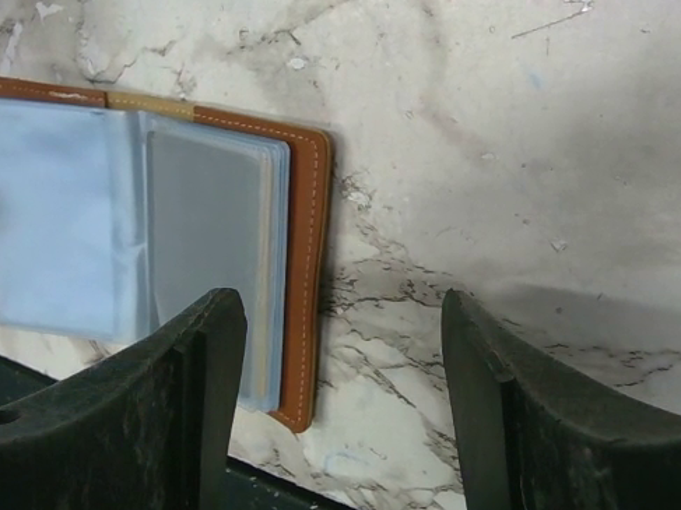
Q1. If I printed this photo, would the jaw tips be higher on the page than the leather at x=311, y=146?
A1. No.

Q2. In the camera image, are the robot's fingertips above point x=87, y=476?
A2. Yes.

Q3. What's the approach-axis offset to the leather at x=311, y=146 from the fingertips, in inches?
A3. It's 2.0 inches.

